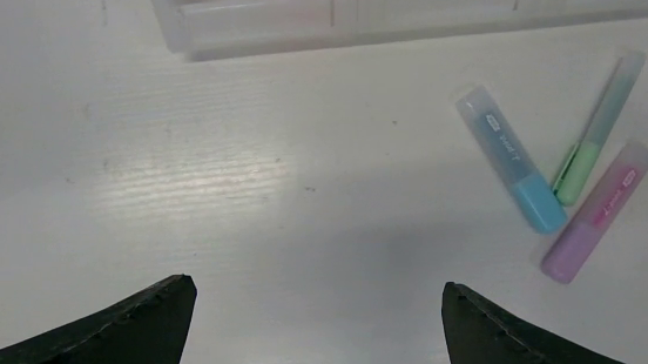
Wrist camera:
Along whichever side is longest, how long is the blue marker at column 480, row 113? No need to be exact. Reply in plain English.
My estimate is 12 centimeters.

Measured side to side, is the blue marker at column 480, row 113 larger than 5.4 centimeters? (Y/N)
N

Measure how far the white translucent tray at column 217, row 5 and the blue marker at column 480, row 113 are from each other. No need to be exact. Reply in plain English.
It's about 19 centimeters.

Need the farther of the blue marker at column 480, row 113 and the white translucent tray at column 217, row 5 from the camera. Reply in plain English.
The blue marker, it's more distant.

